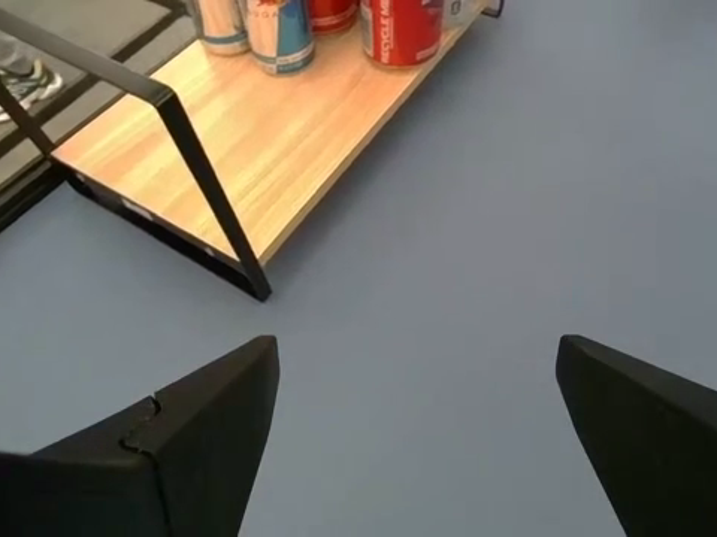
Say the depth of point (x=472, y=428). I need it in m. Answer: Looks like 0.287 metres.
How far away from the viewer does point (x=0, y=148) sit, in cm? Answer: It's roughly 41.0 centimetres from the lens.
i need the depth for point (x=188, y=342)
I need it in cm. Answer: It's roughly 32.4 centimetres from the lens.
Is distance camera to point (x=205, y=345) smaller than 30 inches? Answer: Yes.
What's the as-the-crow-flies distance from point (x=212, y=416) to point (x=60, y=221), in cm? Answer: Looks like 37.8 centimetres.
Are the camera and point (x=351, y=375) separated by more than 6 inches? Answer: Yes.
